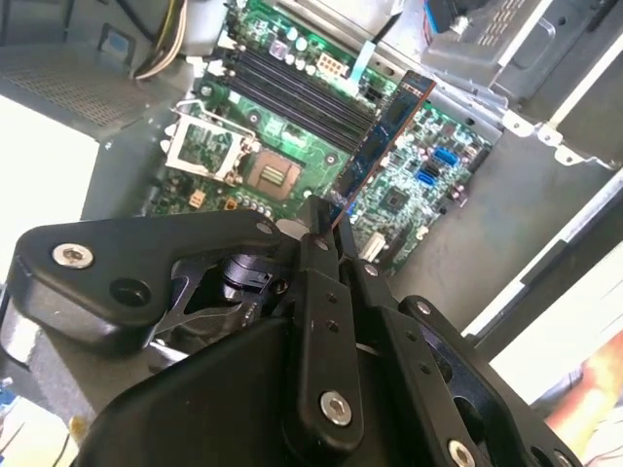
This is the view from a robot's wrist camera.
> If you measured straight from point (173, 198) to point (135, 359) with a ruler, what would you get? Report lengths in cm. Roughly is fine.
31cm.
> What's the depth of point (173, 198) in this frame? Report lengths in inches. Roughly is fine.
14in.
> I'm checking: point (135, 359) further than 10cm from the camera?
No.
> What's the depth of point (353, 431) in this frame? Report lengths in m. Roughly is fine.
0.06m.
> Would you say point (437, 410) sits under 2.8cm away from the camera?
No.
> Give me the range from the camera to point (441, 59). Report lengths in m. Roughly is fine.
0.27m.
